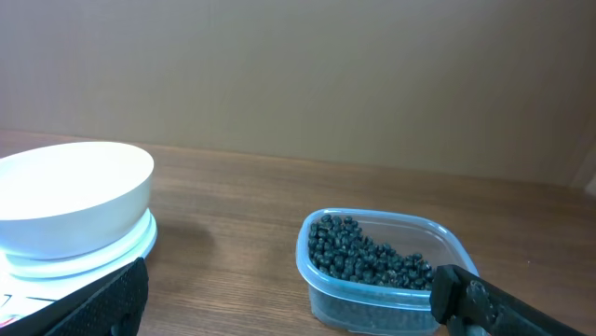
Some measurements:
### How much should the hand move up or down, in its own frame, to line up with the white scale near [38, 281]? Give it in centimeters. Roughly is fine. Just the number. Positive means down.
14

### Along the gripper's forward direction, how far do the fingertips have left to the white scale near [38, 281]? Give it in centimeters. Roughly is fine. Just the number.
14

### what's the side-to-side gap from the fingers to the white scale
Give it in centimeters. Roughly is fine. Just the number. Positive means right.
-24

